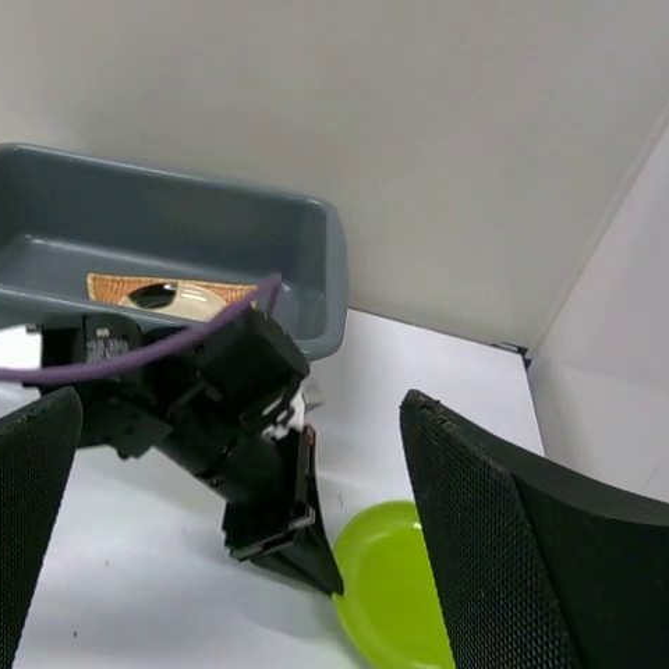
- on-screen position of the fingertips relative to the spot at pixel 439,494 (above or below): above
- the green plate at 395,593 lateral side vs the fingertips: right
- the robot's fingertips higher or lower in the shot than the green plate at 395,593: higher
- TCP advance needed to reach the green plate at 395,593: 4.6 centimeters
